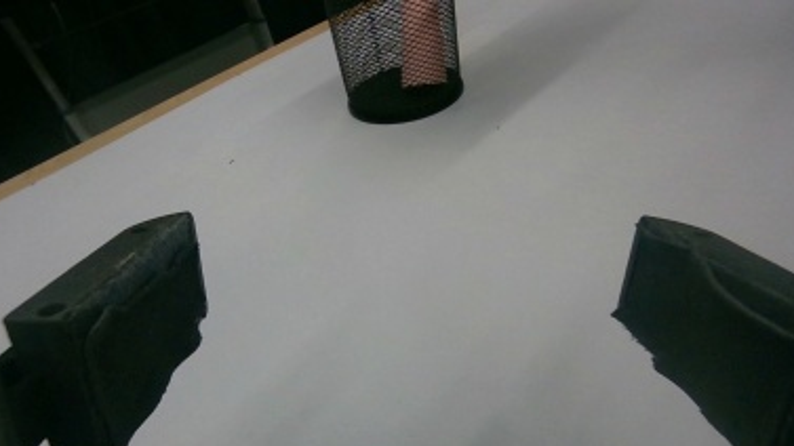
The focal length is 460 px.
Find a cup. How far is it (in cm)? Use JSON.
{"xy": [386, 64], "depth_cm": 29.5}
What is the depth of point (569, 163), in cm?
23.5
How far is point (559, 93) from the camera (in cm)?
29.1
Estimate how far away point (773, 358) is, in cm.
6.1
